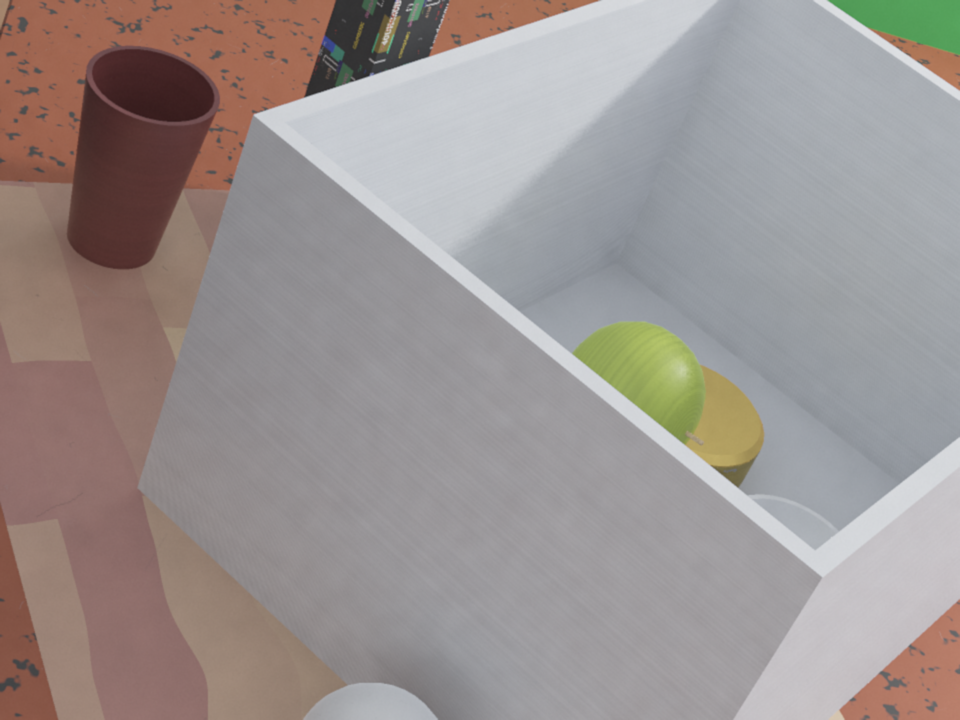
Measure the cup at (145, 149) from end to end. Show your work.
True size ≈ 11.8 cm
Edges: (131, 268), (157, 49)
Apparent size = √((157 − 131)² + (268 − 49)²) = 221 px
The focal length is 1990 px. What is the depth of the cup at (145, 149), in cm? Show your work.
Distance = focal length × true size / apparent size = 1990 × 11.8 / 221 = 106.3 cm
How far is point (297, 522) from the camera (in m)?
0.89
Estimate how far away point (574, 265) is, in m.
1.18
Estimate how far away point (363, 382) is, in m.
0.83
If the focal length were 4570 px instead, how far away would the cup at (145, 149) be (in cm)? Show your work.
Distance = focal length × true size / apparent size = 4570 × 11.8 / 221 = 244.0 cm
